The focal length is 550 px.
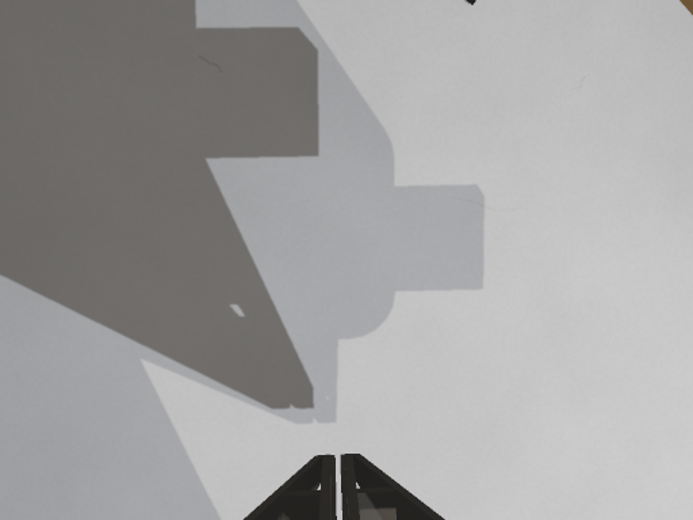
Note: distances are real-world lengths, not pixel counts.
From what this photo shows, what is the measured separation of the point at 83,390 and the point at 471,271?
0.298 feet

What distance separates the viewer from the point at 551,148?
0.393 feet

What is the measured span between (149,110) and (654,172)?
0.360ft

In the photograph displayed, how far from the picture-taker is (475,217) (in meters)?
0.12

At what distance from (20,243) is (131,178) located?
2.8cm

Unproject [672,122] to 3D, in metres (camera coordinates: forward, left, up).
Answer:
(0.120, -0.070, 0.030)

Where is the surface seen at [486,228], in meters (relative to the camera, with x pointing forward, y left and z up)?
(0.121, -0.031, 0.007)

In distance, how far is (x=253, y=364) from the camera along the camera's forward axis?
0.407 ft

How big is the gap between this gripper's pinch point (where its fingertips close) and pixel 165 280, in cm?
5.4

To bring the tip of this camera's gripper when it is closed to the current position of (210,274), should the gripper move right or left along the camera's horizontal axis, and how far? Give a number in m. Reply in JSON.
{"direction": "left", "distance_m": 0.028}

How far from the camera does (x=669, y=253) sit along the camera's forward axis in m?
0.12

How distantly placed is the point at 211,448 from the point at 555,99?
0.356 feet

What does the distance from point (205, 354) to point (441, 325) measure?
5.3cm

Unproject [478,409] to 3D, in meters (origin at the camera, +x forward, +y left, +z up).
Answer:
(0.126, -0.030, -0.034)

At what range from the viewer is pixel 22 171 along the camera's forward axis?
118mm

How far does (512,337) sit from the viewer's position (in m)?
0.12

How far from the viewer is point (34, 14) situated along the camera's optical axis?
11.5cm

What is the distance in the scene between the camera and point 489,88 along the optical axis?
0.387ft

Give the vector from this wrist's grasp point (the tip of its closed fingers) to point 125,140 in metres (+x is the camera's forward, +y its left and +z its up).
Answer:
(0.005, 0.045, 0.067)

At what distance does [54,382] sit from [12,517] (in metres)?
0.03

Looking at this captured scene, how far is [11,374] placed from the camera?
4.85 inches
